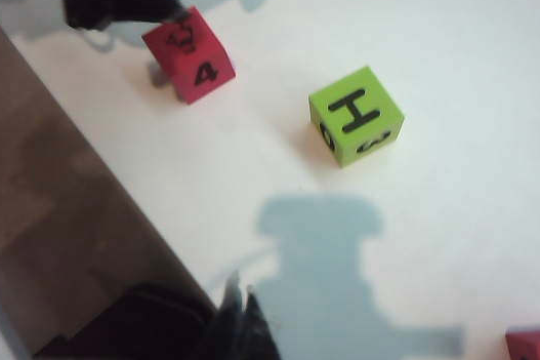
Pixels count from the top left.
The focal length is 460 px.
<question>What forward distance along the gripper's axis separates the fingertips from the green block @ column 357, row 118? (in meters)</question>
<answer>0.225 m</answer>
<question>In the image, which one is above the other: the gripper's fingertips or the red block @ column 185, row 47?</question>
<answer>the red block @ column 185, row 47</answer>
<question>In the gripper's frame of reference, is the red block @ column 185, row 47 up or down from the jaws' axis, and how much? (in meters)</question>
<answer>0.060 m down</answer>
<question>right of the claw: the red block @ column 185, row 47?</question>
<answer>no</answer>
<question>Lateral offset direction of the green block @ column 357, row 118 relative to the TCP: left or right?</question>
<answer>right</answer>
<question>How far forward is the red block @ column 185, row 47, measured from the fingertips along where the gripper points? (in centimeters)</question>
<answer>28.0 cm</answer>
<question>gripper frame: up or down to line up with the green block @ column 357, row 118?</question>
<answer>down</answer>
